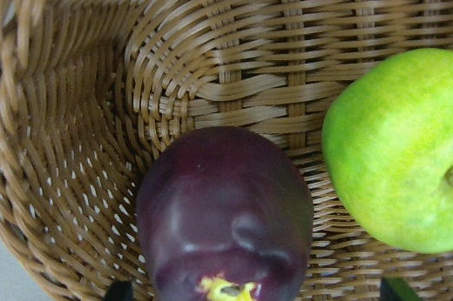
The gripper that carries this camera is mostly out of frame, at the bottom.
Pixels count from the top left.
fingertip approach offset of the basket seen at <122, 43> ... 1.4 inches.
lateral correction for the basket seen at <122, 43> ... Left.
